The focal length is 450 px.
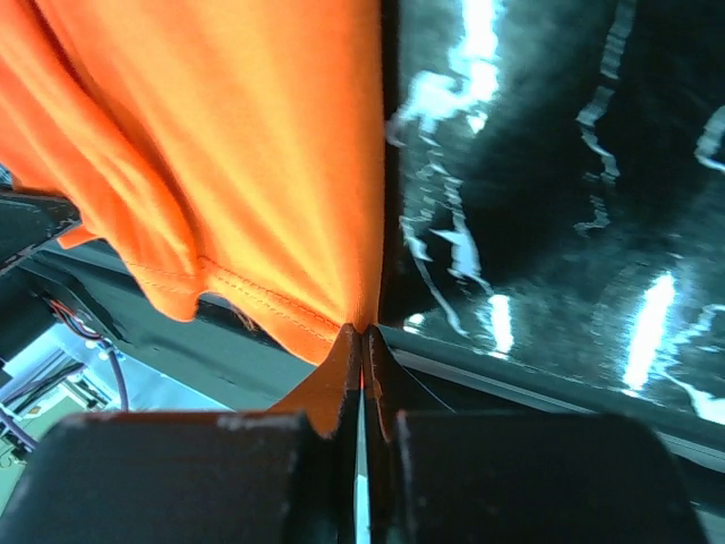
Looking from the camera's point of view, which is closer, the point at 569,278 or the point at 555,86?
the point at 555,86

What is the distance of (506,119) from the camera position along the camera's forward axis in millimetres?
81

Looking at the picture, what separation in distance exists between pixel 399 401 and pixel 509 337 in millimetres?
51

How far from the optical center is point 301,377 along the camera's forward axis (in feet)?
0.734

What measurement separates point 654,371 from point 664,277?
0.030 metres

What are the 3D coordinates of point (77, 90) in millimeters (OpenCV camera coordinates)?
(-97, -63, 147)

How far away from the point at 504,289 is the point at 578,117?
0.155 feet

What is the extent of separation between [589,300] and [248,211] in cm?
9.9

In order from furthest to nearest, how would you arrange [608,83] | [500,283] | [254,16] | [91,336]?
[91,336]
[500,283]
[254,16]
[608,83]

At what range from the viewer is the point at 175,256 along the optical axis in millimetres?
176

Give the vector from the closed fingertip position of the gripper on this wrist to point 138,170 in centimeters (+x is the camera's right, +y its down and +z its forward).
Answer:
(-7.7, -5.6, 0.4)

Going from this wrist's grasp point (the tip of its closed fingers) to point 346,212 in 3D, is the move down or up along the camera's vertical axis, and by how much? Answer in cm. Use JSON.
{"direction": "up", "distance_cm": 3.6}

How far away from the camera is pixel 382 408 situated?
0.263ft

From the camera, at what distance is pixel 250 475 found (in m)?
0.031

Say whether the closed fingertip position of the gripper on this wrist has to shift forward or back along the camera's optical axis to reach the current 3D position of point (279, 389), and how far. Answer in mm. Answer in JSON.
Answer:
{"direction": "forward", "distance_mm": 106}

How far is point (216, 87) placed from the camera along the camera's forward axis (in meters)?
0.112

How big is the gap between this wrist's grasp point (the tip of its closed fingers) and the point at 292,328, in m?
0.029

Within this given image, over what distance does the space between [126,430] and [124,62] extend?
0.129 meters

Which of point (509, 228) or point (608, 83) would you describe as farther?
point (509, 228)

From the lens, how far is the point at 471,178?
93 mm

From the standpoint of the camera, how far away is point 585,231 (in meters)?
0.088

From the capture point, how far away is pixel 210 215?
151 mm

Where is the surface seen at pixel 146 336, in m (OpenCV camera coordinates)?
(-0.166, 0.045, 0.332)

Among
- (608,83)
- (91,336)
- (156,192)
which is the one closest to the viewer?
(608,83)

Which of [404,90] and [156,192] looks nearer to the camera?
[404,90]

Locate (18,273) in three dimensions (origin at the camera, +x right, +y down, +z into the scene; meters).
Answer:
(-0.293, -0.003, 0.369)
